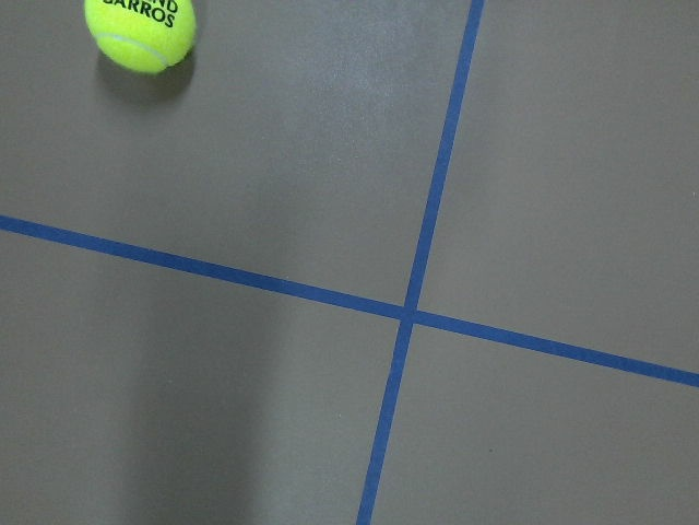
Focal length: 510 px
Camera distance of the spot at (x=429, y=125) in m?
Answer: 0.385m
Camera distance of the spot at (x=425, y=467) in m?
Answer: 0.372m
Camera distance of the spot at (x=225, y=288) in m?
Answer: 0.367m
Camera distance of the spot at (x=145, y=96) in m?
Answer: 0.368m
